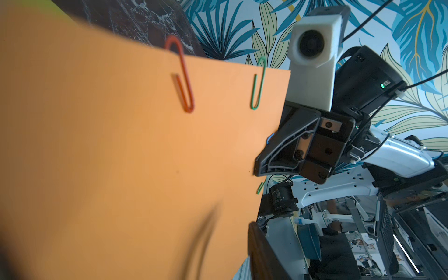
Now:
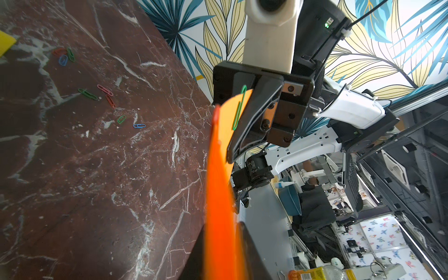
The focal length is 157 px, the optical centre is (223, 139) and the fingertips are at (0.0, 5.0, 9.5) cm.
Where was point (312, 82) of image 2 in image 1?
[352, 122]
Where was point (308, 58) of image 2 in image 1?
[355, 109]
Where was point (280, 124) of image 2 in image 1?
[315, 158]
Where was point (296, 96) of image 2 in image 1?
[335, 132]
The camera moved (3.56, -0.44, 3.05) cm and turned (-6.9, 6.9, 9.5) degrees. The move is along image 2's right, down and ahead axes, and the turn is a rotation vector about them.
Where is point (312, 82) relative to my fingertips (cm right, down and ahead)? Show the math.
Match in image 1: (352, 122)
Lens distortion: small
Without the rotation = (352, 122) rotated by (6.9, -6.9, -9.5) degrees = (320, 86)
Shift in x = 320 - 312 = 8 px, too small to triangulate
Depth by eye ~ 15.1 cm
Right of the camera ~ 8.5 cm
Down from the camera ~ -5.1 cm
Offset = (right, down, depth) - fingertips = (8.5, -5.1, 15.1) - (0.0, 5.0, 9.5) = (8.5, -10.1, 5.6) cm
Would the fingertips close on that exact spot? no
